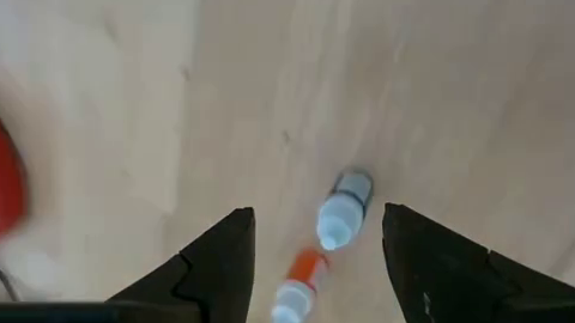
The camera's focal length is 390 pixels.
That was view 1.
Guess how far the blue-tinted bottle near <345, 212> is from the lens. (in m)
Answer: The depth of the blue-tinted bottle near <345, 212> is 0.15 m.
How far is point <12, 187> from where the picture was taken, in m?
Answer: Relative to the camera, point <12, 187> sits at a depth of 0.27 m.
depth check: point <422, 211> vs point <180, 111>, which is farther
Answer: In terms of distance to the camera, between point <422, 211> and point <180, 111> the larger belongs to point <180, 111>.
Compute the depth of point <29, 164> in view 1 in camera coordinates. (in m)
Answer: Seen from the camera, point <29, 164> in view 1 lies at a depth of 0.27 m.
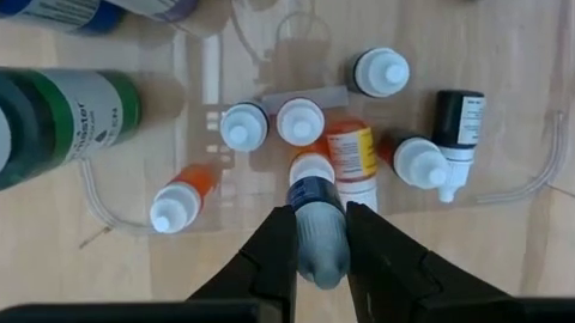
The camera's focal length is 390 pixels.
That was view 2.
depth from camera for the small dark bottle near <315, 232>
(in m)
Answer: From the viewpoint of this photo, the small dark bottle near <315, 232> is 0.10 m away.
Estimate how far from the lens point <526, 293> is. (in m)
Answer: Point <526, 293> has a depth from the camera of 0.20 m.
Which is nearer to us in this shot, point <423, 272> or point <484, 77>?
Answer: Between point <423, 272> and point <484, 77>, the one closer to the camera is point <423, 272>.
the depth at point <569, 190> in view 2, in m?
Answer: The estimated depth of point <569, 190> in view 2 from the camera is 0.18 m.
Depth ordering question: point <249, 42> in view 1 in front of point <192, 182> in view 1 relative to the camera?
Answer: yep
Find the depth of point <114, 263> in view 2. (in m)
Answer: The distance between the lens and point <114, 263> in view 2 is 0.20 m.
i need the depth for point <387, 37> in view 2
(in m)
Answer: The image puts point <387, 37> in view 2 at a depth of 0.17 m.
